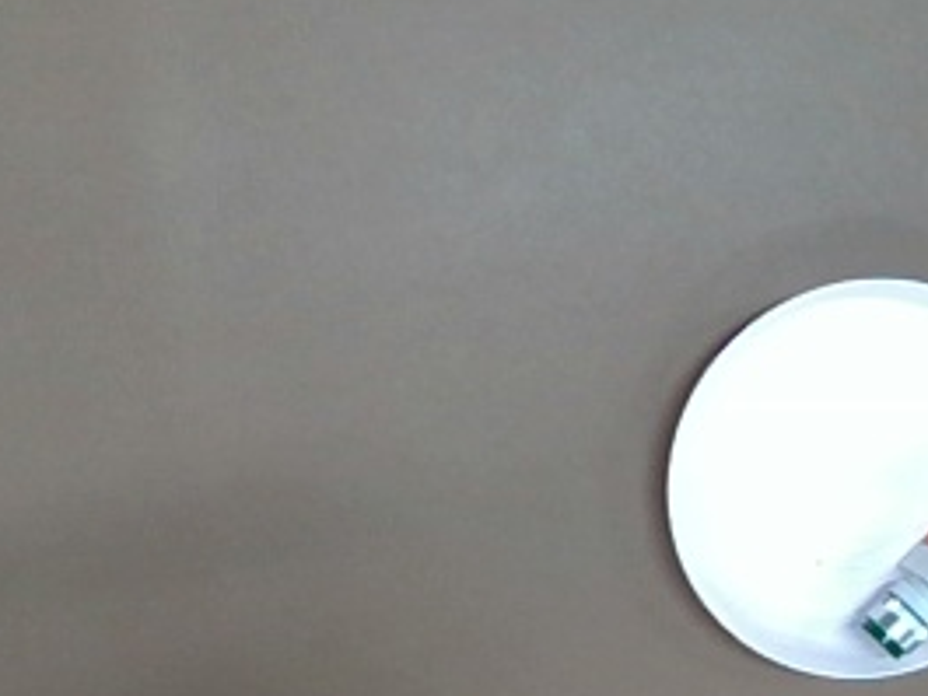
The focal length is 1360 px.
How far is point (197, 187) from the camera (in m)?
0.61
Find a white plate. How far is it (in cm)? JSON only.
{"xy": [877, 407], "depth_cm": 62.5}
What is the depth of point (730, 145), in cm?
60.8
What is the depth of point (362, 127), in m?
0.61
